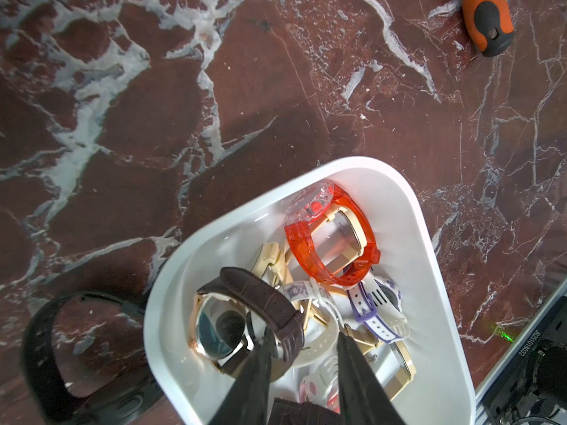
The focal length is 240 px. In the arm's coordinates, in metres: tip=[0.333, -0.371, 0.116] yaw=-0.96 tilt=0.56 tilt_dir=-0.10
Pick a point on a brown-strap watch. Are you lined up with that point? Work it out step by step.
Brown-strap watch: pixel (237, 287)
Going straight down, the gripper lands at: (282, 312)
Gap right in the image ≈ -0.021 m
Gap up in the image ≈ 0.011 m
Image right, in the arm's axes = (cos(yaw), sin(yaw)) = (cos(-0.96), sin(-0.96)) = (0.574, -0.819)
Image up, in the arm's axes = (-sin(yaw), cos(yaw)) = (0.819, 0.574)
Move = gap right × image right + gap up × image up = -0.021 × (0.574, -0.819) + 0.011 × (0.819, 0.574) = (-0.003, 0.024) m
New position = tip + move = (0.333, -0.371) + (-0.003, 0.024) = (0.330, -0.347) m
Distance to move = √((-0.003)² + 0.024²) = 0.024 m
Lined up (within 0.02 m)? 0.024 ≥ 0.02, so no
